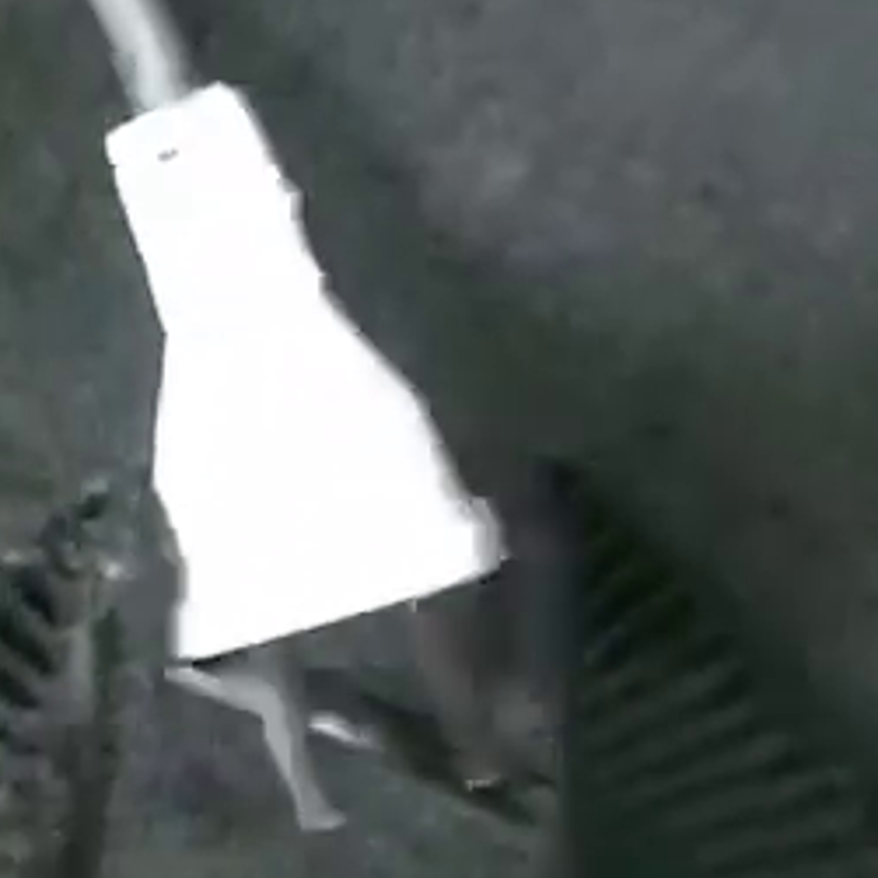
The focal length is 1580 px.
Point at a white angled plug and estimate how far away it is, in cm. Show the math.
Pixel: (309, 487)
Endpoints: (192, 96), (345, 616)
Apparent span = √((345 - 192)² + (616 - 96)²) = 542 px
Physical span ≈ 4.2 cm
Depth = focal length · physical span / apparent span = 1580 · 4.2 / 542 = 12.2 cm
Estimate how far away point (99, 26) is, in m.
0.124
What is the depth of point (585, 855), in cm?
9.0
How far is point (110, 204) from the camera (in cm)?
13.1
